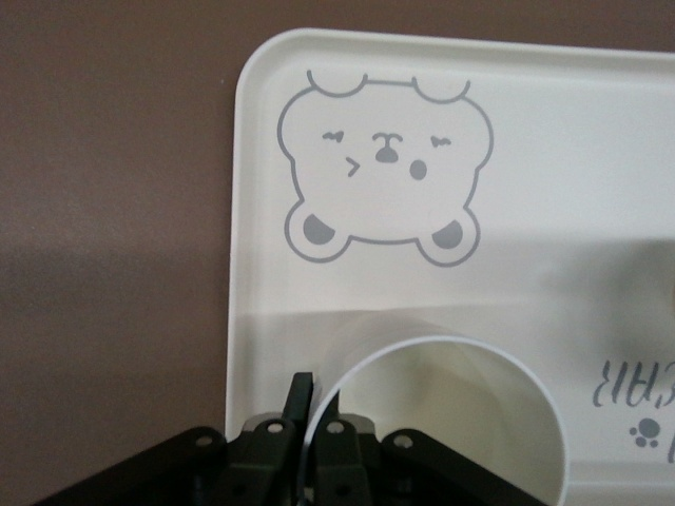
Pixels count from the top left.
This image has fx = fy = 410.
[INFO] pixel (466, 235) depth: 199 mm
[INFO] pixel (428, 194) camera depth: 197 mm
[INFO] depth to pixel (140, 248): 193 mm
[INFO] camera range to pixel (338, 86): 193 mm
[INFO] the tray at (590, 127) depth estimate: 201 mm
